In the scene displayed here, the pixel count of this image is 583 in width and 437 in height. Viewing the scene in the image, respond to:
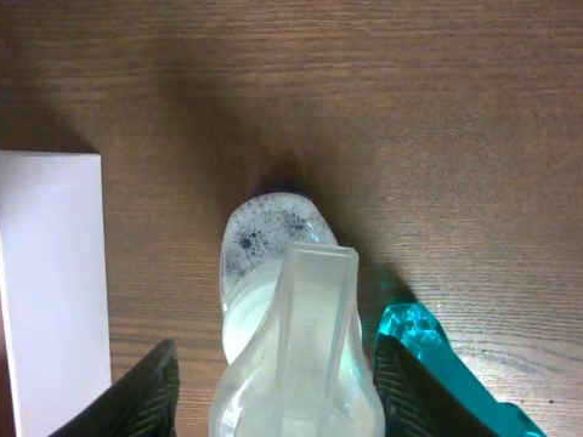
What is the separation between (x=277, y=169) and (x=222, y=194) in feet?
0.118

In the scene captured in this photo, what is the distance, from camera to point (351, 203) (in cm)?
23.6

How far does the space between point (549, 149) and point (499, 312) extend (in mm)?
100

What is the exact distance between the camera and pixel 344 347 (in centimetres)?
8.3

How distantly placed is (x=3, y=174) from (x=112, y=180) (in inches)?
3.41

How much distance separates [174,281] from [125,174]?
7.2cm

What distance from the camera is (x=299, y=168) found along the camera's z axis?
0.761ft

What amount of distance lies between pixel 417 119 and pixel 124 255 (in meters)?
0.192

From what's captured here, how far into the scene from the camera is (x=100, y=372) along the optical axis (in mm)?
226

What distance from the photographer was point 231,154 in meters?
0.229

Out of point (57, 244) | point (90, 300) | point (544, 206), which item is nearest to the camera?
point (57, 244)

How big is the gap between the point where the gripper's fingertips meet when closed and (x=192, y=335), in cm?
16.8

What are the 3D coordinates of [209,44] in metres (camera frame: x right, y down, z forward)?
(-0.047, -0.099, 0.220)

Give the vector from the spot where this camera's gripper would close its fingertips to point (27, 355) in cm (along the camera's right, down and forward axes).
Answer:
(-10.2, 2.2, 6.0)

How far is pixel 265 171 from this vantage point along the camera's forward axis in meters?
0.231

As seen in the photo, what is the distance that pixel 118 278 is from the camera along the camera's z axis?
0.786 feet

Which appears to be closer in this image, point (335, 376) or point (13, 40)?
point (335, 376)

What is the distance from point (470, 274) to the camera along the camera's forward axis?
0.805 ft

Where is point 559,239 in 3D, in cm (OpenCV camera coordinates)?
(15.7, 1.3, 24.3)

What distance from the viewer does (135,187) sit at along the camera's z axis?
0.231 m

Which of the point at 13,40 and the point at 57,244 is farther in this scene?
the point at 13,40

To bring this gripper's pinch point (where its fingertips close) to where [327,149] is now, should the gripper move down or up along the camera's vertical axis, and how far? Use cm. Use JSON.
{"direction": "up", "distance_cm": 7.4}

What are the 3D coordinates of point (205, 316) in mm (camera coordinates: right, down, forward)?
(-54, 62, 245)

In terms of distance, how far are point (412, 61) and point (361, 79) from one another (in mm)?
30

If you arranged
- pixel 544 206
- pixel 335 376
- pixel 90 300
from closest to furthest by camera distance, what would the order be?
pixel 335 376, pixel 90 300, pixel 544 206

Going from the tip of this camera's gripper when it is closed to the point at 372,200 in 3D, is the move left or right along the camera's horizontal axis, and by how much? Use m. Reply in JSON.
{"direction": "right", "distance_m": 0.055}

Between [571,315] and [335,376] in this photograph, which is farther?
[571,315]
